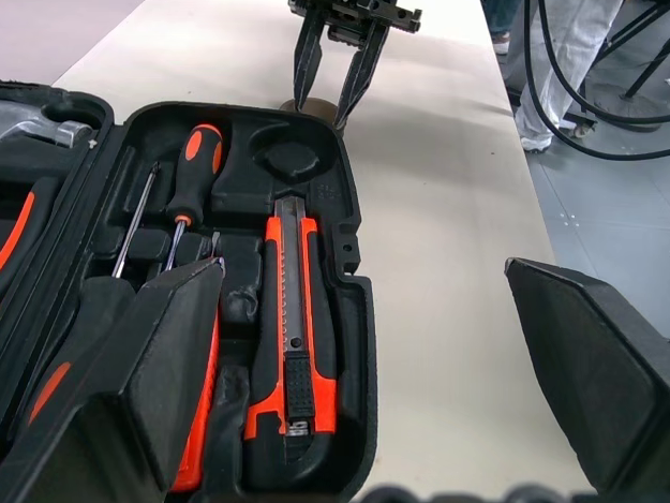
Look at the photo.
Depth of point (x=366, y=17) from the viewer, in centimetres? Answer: Approx. 27.8 cm.
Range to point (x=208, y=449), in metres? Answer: Approx. 0.157 m.
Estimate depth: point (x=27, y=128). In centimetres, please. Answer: Approx. 25.4 cm.
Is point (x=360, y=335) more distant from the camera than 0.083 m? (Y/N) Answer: Y.
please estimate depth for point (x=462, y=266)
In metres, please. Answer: Approx. 0.256 m.
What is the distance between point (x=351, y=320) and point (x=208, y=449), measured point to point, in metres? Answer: Approx. 0.081 m.
